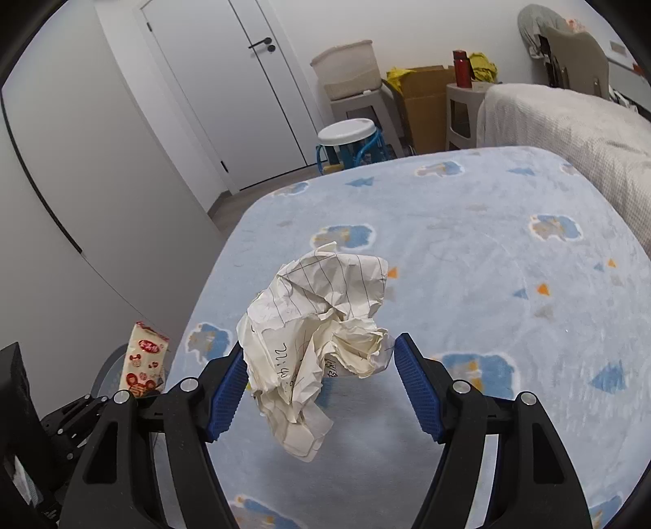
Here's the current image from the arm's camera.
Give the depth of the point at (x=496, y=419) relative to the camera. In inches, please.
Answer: about 2.3 in
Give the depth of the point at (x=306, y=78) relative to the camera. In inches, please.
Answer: about 48.8 in
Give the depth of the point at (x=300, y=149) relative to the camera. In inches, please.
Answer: about 64.7 in
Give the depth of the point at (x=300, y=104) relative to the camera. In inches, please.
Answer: about 54.6 in
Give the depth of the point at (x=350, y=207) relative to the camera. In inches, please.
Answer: about 15.0 in
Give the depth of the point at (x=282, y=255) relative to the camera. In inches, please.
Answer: about 14.0 in
